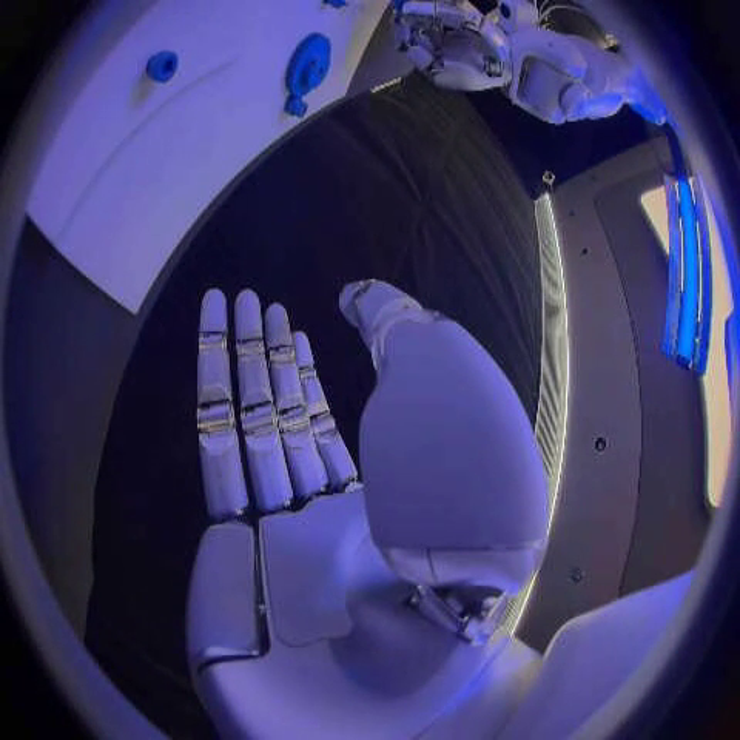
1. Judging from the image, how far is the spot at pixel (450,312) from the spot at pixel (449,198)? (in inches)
21.4in
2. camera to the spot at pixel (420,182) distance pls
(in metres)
0.821m
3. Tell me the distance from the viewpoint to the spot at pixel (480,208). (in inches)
39.9in
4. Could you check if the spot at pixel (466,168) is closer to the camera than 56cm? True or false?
False
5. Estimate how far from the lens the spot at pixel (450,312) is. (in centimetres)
81.4cm
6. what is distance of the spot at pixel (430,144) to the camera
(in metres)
0.905m
